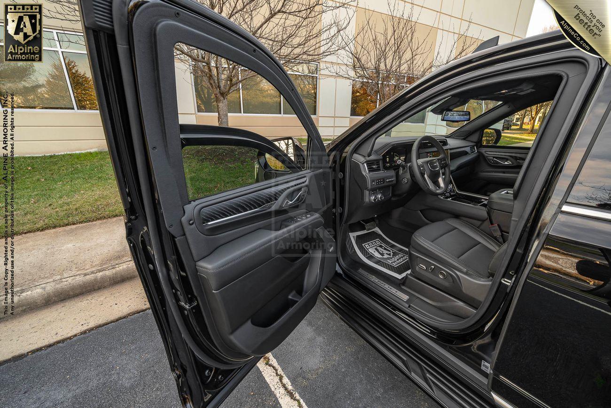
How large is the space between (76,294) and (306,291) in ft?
7.76

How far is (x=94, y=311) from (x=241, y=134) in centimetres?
218

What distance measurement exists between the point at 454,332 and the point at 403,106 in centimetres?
133

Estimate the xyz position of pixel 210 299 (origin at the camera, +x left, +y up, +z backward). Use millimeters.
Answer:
(424, -426, -1118)

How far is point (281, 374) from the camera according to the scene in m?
1.73

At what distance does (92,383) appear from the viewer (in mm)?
1646

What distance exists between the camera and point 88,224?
3.52m

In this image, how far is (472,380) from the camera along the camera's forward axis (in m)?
1.21

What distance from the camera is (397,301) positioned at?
1.68 meters

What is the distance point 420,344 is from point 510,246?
76cm

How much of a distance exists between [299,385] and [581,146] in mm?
1885

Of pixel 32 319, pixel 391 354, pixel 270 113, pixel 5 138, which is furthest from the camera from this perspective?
pixel 5 138

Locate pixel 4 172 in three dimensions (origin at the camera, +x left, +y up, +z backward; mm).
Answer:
(5373, 566, -4480)

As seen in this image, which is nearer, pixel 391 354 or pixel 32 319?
pixel 391 354

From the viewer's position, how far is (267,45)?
4387 mm

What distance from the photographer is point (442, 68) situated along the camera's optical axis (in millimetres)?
1390

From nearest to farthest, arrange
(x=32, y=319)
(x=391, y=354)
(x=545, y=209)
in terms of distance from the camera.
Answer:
(x=545, y=209), (x=391, y=354), (x=32, y=319)

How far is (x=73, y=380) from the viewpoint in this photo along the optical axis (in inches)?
65.2

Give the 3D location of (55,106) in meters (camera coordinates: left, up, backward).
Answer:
(5.76, 2.24, -5.79)

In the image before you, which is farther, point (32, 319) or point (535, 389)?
point (32, 319)

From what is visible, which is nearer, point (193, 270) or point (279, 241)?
point (193, 270)

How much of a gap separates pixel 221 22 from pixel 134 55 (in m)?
0.40

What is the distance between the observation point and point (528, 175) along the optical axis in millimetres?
1207
